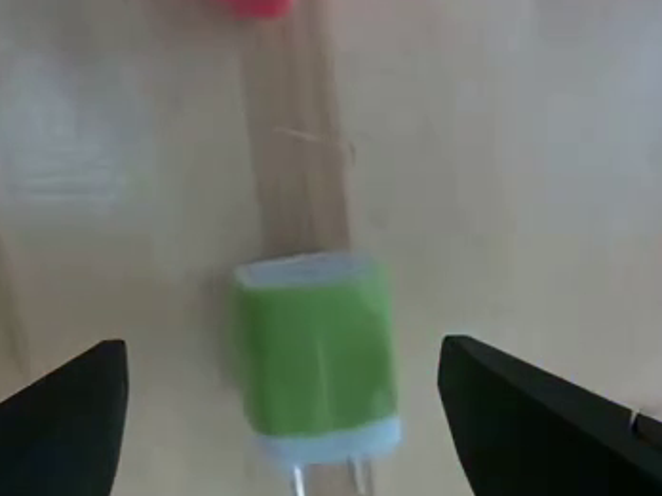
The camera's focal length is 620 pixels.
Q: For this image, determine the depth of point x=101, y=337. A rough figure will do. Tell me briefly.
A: About 14 cm.
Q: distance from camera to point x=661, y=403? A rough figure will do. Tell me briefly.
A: It's roughly 19 cm from the lens.
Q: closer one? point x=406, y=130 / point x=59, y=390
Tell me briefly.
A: Point x=59, y=390, it seems.
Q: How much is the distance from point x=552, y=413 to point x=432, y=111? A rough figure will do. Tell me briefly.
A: 9 cm
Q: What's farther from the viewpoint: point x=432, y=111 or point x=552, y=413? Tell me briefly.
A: The more distant is point x=432, y=111.
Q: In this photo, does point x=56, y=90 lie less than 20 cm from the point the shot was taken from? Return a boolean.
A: true
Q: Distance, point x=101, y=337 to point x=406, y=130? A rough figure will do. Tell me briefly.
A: It's about 9 cm.
